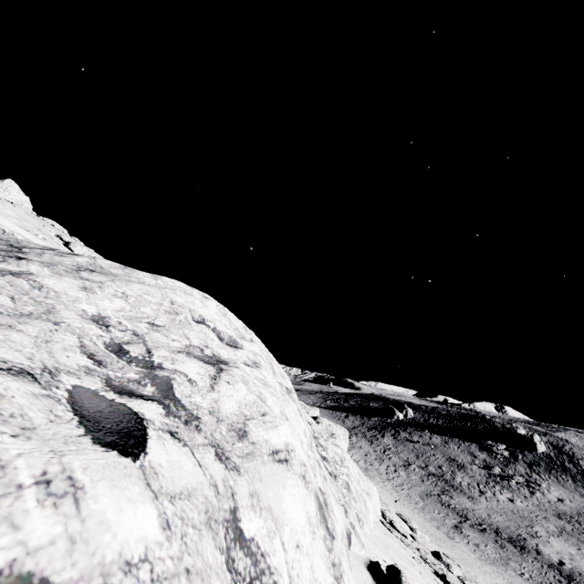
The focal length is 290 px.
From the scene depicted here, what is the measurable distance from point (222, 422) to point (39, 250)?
487 centimetres

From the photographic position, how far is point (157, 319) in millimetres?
5145

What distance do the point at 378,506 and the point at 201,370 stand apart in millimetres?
11366

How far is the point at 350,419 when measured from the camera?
60.8 meters

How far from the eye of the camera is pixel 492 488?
37719 mm

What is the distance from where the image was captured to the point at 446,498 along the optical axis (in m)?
32.8

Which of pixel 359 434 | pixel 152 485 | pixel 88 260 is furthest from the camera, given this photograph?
pixel 359 434

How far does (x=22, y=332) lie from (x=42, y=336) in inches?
7.4

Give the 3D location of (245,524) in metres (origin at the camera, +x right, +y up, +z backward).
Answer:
(-0.48, -2.36, -2.96)

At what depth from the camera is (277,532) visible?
3.19m

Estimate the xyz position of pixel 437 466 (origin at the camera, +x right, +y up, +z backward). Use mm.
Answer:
(21059, -25284, -42250)

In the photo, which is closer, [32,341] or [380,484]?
[32,341]

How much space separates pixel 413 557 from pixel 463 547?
1803cm

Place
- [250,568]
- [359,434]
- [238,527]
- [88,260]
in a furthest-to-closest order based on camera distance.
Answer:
[359,434] > [88,260] > [238,527] > [250,568]

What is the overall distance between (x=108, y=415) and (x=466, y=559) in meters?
25.5

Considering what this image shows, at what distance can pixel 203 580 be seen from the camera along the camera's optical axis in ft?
6.79

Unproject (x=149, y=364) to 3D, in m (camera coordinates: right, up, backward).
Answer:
(-1.95, -0.99, -3.98)

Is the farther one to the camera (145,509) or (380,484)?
(380,484)

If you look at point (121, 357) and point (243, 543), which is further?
point (121, 357)

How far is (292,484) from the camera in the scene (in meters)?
3.98

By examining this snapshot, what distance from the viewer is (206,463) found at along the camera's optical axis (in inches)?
124

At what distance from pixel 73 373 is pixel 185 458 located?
4.65 ft

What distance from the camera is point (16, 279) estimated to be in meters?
3.81
